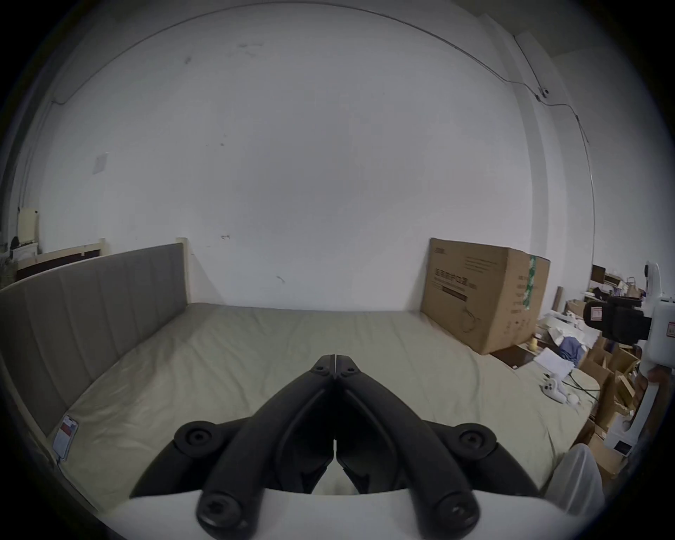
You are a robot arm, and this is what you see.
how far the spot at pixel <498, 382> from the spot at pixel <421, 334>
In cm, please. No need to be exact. 46
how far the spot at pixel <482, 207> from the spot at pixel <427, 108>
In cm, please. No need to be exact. 86
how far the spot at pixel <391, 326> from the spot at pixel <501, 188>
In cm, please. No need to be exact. 153
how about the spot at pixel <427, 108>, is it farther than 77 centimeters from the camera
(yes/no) Yes.
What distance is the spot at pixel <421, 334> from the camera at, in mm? 924
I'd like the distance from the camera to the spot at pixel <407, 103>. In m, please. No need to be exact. 1.00
